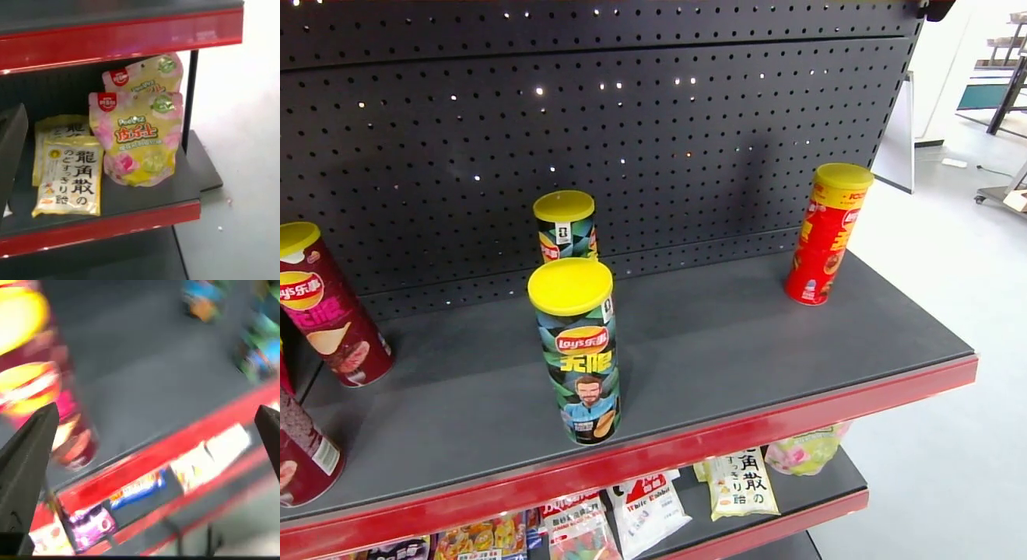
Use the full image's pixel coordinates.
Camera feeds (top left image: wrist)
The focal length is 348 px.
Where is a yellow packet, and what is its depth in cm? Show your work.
Pixel: (69, 165)
Edges: (43, 175), (100, 178)
Size in pixels = sqrt((100 - 43)^2 + (178 - 175)^2) = 57 px
Physical size ≈ 12.0 cm
Distance from the camera = focal length * physical size / size in pixels = 348 * 12.0 / 57 = 73.3 cm
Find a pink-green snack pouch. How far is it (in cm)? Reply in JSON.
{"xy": [137, 128], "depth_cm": 65.4}
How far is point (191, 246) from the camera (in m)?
1.181
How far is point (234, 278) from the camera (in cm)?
111.4
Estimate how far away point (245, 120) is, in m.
1.600
